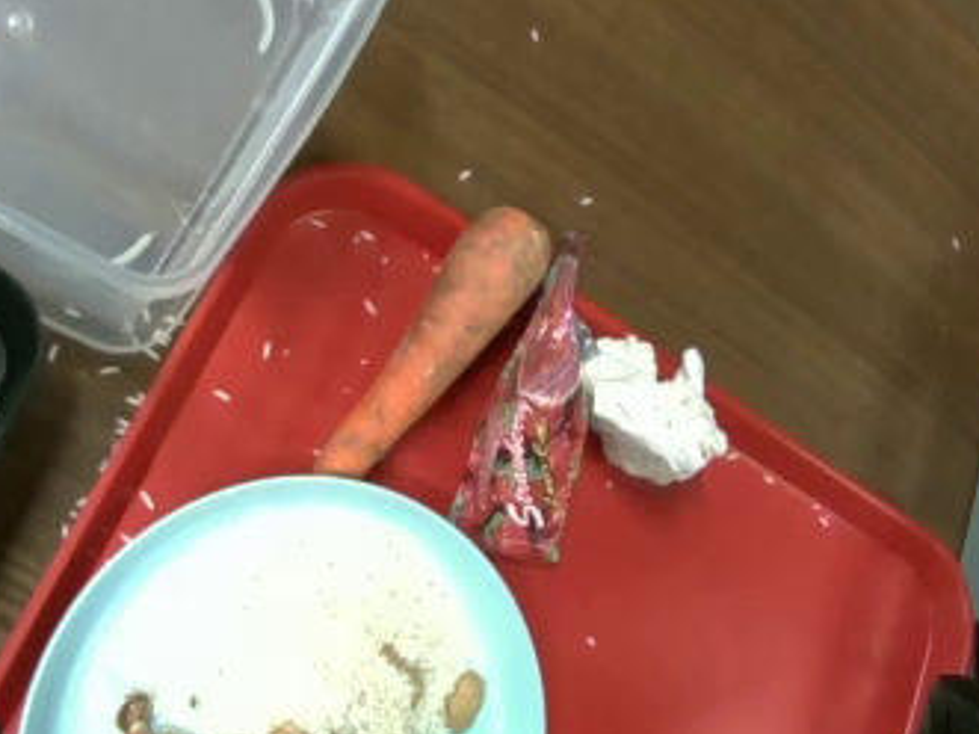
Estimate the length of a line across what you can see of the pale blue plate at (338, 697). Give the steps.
Physical size ≈ 18.2 cm
Edges: (31, 697), (542, 697)
Apparent size = 542 − 31 = 511 px
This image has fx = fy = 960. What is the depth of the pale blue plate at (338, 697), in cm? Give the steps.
Depth = focal length × physical size ÷ apparent size = 960 × 18.2 ÷ 511 = 34.2 cm
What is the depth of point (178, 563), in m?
0.33
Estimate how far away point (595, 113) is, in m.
0.45
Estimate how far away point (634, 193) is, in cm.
45.1
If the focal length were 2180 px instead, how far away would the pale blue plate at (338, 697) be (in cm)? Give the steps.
Depth = focal length × physical size ÷ apparent size = 2180 × 18.2 ÷ 511 = 77.6 cm
